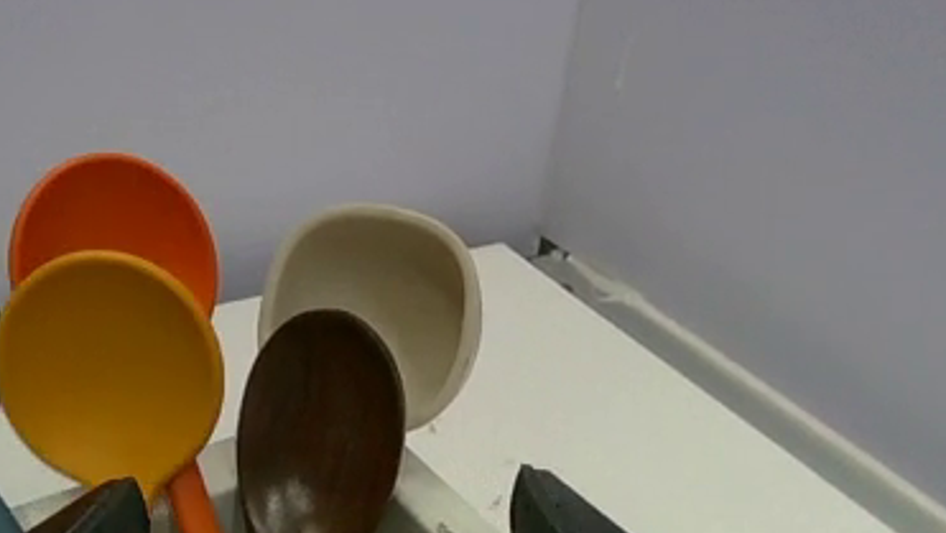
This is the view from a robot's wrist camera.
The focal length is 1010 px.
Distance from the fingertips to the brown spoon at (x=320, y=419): 0.042 meters.
